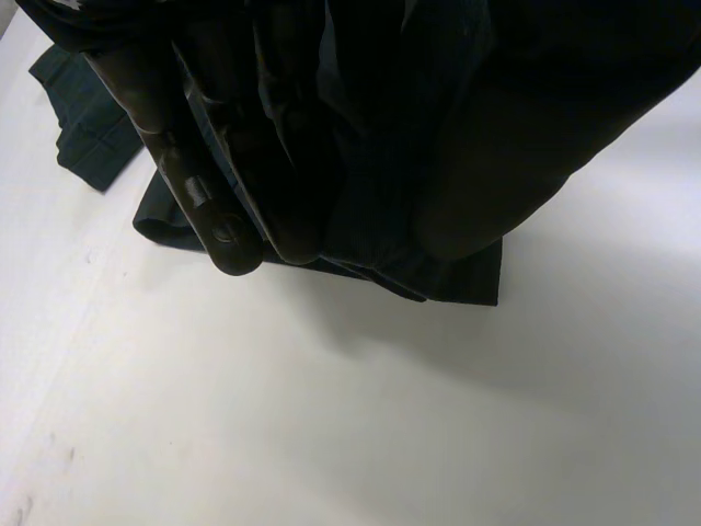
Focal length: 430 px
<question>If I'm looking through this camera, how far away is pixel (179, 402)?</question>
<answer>20.1 centimetres</answer>
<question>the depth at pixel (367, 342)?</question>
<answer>16.1 centimetres</answer>
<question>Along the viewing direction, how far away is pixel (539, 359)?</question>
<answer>13.0 centimetres</answer>
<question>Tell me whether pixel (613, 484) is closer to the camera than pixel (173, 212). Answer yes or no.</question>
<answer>yes</answer>
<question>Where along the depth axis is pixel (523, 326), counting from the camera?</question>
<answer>13.5 centimetres</answer>
